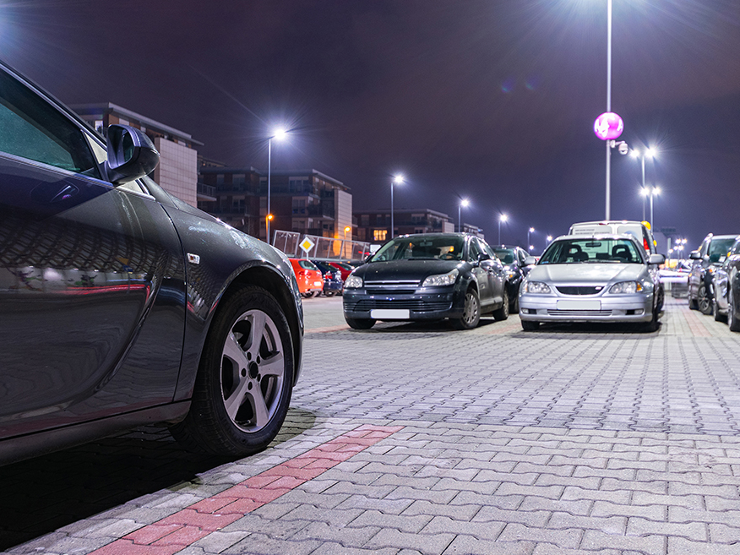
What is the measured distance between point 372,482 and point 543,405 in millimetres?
2567

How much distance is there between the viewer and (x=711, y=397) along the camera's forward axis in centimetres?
631

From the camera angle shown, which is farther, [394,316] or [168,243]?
[394,316]

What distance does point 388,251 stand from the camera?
14.1 metres

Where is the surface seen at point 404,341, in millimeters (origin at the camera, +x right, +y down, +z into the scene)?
(475, 901, 11280)

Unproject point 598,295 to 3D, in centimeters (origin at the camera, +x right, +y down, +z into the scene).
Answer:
(341, 27, 1229)

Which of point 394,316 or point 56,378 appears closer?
point 56,378

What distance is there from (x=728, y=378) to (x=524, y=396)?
2.31 m

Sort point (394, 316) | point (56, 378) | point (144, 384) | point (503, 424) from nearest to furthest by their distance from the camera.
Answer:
point (56, 378)
point (144, 384)
point (503, 424)
point (394, 316)

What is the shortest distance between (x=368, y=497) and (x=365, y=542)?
1.87ft

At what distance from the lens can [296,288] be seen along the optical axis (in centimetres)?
469

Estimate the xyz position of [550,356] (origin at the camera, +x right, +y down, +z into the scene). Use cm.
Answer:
(208, 91, 942)

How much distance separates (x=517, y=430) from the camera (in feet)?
16.1

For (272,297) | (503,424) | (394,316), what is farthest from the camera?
(394,316)

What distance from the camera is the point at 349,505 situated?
128 inches

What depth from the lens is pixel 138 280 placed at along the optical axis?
313 centimetres

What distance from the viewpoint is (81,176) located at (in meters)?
3.08

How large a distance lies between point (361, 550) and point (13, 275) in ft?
4.84

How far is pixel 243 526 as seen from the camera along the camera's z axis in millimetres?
2958

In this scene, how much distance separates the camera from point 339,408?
567 cm

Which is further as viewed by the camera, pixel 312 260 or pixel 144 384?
pixel 312 260

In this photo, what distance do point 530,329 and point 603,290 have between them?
1551 mm

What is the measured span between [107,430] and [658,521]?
2.15 metres
